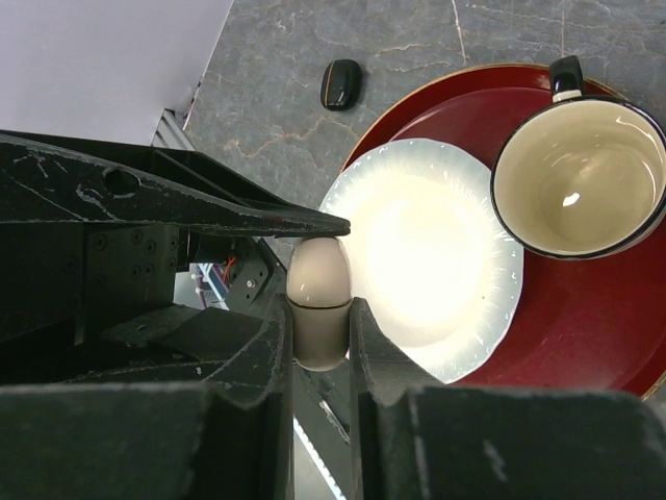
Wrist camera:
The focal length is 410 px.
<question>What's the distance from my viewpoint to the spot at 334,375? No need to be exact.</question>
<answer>45 centimetres.</answer>
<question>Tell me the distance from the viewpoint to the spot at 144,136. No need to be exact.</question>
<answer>73 centimetres.</answer>
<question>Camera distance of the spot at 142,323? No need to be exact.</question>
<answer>17 centimetres.</answer>
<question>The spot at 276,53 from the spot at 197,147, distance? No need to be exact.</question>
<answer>21 centimetres.</answer>
